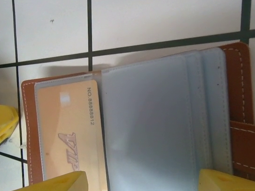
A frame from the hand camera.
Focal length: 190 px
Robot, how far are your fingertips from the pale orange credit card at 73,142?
about 6.1 centimeters
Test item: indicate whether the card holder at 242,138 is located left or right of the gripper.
right
